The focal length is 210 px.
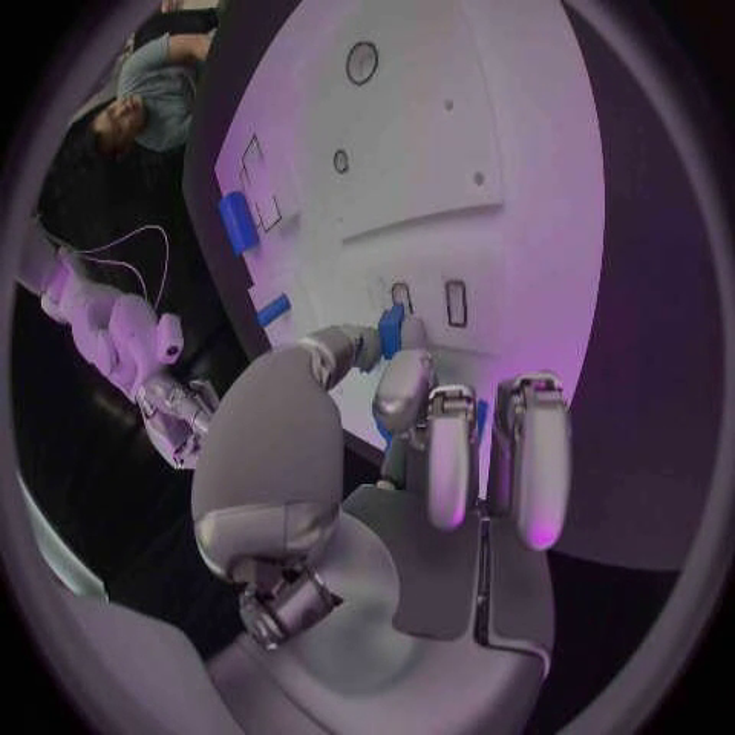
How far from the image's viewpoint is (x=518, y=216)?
2.96 inches

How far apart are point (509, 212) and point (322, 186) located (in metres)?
0.118

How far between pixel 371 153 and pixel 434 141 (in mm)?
37

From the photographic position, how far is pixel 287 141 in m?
0.122

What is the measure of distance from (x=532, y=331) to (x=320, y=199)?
0.160m

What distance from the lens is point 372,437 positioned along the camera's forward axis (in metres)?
0.284

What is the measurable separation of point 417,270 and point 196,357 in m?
1.116

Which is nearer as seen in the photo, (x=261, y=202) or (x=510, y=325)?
(x=510, y=325)

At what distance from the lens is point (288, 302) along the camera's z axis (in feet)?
0.716

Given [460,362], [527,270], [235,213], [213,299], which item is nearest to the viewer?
[527,270]

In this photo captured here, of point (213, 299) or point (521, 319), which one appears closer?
point (521, 319)

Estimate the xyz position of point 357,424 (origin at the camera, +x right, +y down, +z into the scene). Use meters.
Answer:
(-0.018, 0.066, 0.292)

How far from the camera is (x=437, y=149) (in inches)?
3.00

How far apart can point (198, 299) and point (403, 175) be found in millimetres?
1029

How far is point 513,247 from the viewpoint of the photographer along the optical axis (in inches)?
3.29

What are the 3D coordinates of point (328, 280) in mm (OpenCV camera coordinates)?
(-37, -60, 174)

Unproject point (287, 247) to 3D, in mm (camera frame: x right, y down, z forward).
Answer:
(-83, -95, 185)

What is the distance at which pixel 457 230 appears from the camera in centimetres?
9.7

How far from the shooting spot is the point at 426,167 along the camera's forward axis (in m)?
0.084

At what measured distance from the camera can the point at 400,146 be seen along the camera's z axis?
0.276 feet

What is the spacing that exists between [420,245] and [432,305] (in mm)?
30

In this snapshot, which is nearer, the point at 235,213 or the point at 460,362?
the point at 460,362

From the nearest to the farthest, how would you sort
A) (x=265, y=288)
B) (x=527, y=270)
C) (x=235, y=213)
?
1. (x=527, y=270)
2. (x=235, y=213)
3. (x=265, y=288)
